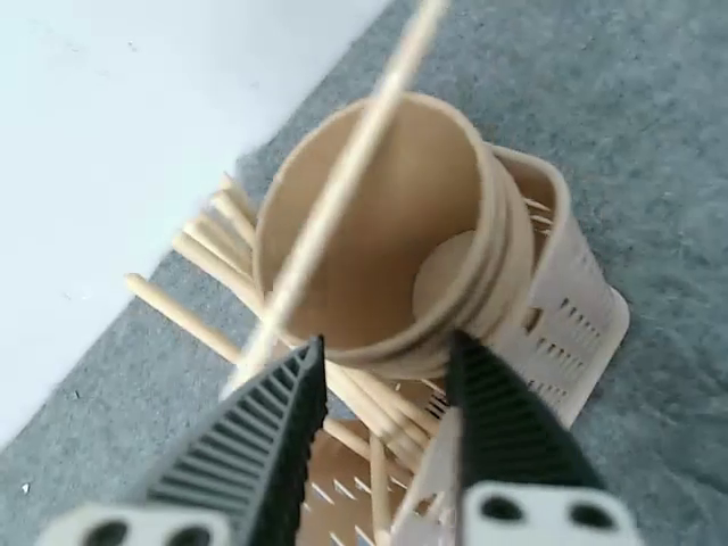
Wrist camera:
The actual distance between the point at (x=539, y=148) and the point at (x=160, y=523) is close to 28.4 cm.
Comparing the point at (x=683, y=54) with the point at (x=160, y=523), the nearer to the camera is the point at (x=160, y=523).
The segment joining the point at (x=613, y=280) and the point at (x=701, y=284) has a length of 3.9 cm.
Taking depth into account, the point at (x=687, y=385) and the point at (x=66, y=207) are 39.6 cm apart.
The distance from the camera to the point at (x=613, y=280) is 27.2 cm.
